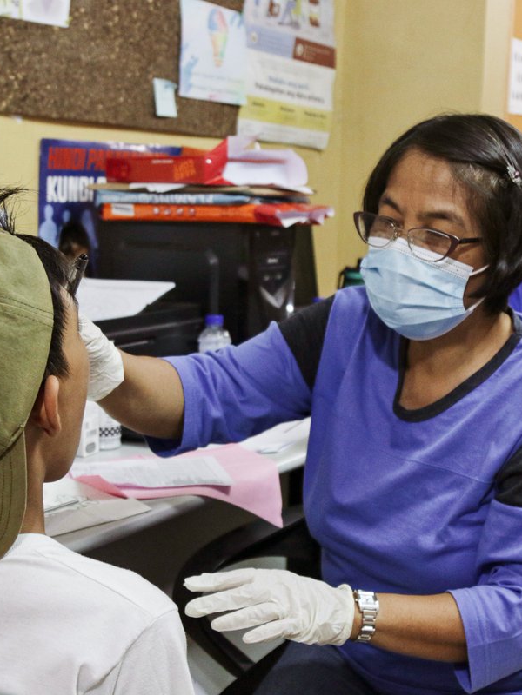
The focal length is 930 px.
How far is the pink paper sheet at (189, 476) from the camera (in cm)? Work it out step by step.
Edge pixels: (74, 463), (281, 502)
Actual size ≈ 35.9 cm
Size in the image = √((281 - 74)² + (502 - 463)²) = 211 px
Depth = focal length × actual size / size in the image = 930 × 35.9 / 211 = 158.2 cm
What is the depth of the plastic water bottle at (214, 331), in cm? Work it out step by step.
Edge pixels: (214, 314), (214, 351)
Actual size ≈ 8.2 cm
Size in the image = 351 - 314 = 37 px
Depth = focal length × actual size / size in the image = 930 × 8.2 / 37 = 206.1 cm
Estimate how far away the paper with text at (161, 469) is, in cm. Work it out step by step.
Edge pixels: (71, 475), (225, 470)
Actual size ≈ 26.8 cm
Size in the image = √((225 - 71)² + (475 - 470)²) = 154 px
Depth = focal length × actual size / size in the image = 930 × 26.8 / 154 = 161.8 cm
